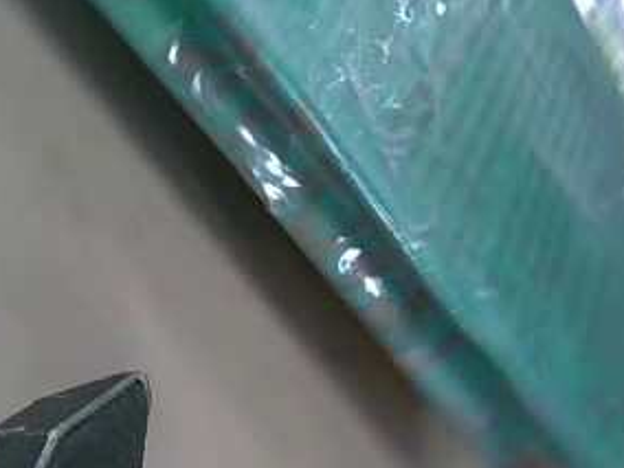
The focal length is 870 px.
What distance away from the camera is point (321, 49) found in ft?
0.53

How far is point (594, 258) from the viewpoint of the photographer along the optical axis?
239 mm

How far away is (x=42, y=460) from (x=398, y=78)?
129 millimetres

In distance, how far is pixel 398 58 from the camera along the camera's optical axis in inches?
7.27

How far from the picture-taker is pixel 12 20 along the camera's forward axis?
15.3 cm

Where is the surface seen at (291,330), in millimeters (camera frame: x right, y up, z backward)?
(-5, -21, -188)

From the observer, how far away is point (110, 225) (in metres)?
0.15

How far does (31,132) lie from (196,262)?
0.128ft

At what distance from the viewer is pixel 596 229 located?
0.25 metres

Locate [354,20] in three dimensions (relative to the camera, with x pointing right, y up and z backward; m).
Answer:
(0.008, 0.041, -0.176)

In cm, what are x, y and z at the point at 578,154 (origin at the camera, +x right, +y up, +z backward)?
(7.9, 2.3, -26.0)

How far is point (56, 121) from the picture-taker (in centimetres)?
15.2

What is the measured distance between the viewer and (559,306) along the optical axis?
20.6cm

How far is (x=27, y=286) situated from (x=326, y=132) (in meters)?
0.06

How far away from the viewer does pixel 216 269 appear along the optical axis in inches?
6.80

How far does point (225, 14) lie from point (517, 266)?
9.0cm

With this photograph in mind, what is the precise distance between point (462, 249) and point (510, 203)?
0.04m

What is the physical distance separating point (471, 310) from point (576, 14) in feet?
0.56
